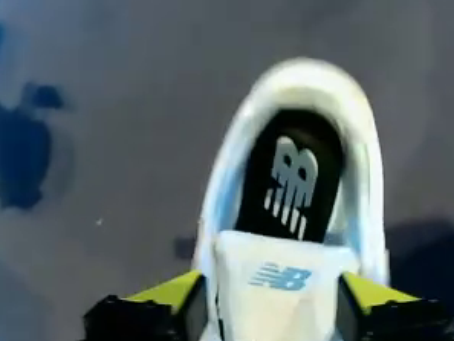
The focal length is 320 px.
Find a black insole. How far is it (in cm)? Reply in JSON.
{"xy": [294, 170], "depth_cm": 15.7}
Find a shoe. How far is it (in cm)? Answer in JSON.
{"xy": [294, 201], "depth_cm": 15.9}
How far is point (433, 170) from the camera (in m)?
0.234
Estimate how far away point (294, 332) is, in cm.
12.7
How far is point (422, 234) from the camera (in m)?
0.227
